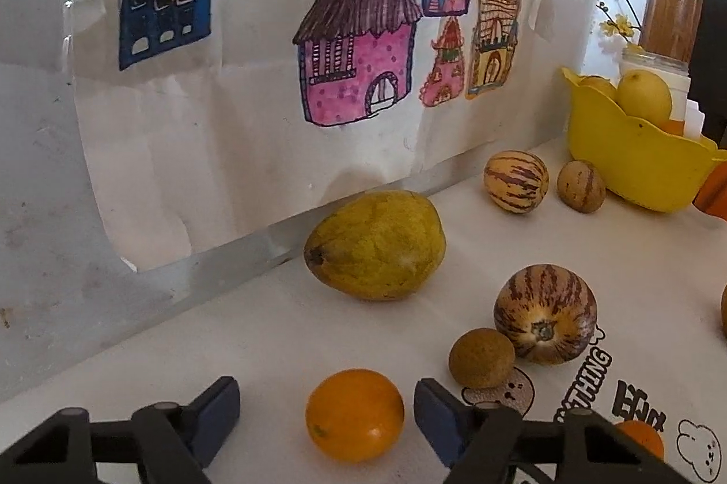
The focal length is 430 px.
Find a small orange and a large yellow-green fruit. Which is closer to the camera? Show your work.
Small orange: pixel (355, 415), depth ≈ 13.9 cm
Large yellow-green fruit: pixel (375, 247), depth ≈ 18.8 cm
Comparison: 13.9 < 18.8
Answer: small orange
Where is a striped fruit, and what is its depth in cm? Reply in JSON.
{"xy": [545, 313], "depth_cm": 17.5}
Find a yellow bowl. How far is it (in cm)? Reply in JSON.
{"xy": [635, 166], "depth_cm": 31.9}
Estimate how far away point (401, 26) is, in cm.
19.0
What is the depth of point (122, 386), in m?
0.162
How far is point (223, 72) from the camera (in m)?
0.147
